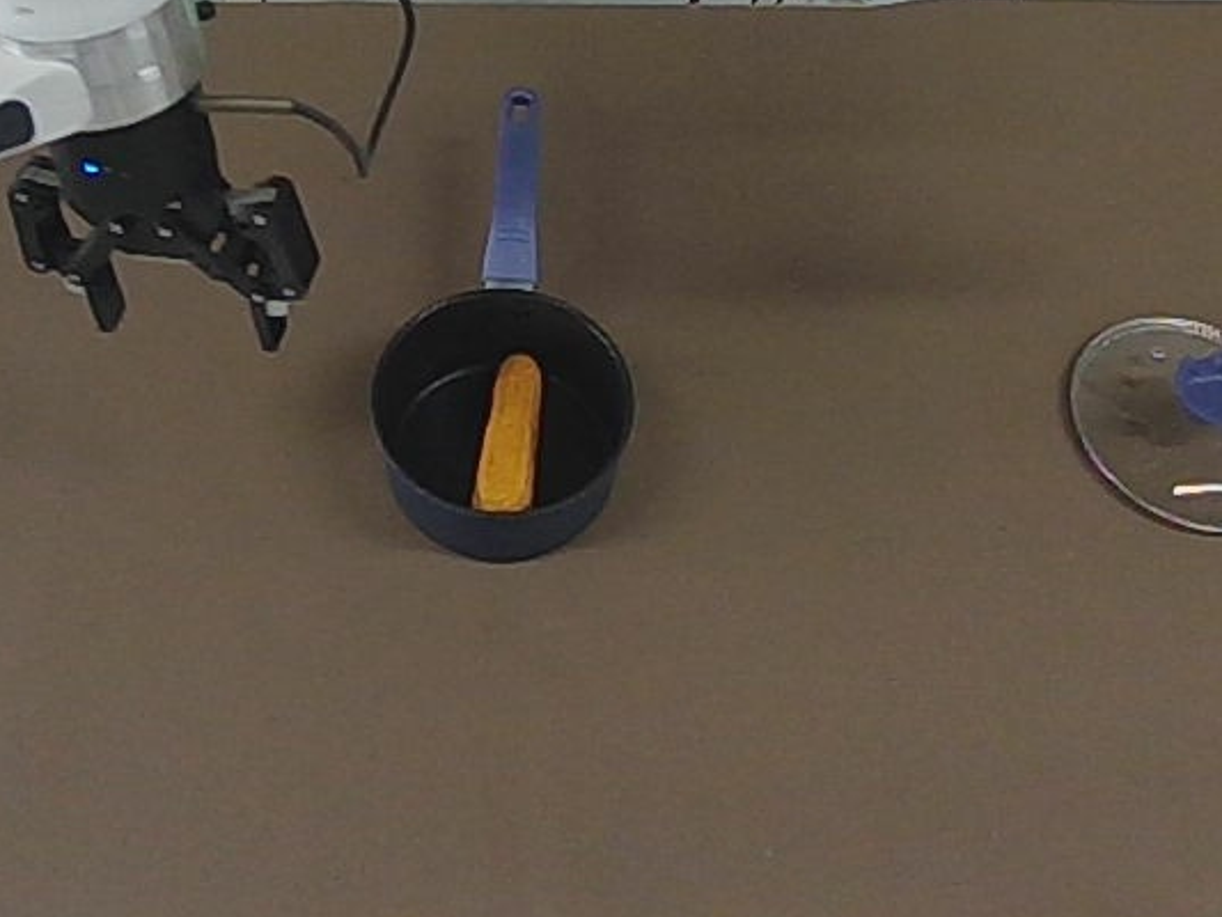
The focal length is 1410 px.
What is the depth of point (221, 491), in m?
0.964
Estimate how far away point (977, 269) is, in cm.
107.5
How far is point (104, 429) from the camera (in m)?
0.989
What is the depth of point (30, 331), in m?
1.038
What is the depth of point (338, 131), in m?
1.152
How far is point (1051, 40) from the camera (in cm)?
121.2
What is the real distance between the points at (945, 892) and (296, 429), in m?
0.501
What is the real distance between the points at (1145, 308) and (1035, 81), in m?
0.230
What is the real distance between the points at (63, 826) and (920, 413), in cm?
62.7
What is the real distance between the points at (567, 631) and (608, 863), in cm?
14.1
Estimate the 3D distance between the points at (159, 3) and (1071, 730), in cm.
69.8
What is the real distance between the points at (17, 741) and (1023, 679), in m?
0.627
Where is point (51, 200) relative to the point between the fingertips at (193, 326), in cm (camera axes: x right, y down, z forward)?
-5.9, -6.5, -5.3
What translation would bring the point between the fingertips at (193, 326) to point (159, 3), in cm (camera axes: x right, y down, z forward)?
2.1, -14.3, -16.6
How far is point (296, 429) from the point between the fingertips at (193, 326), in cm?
25.2
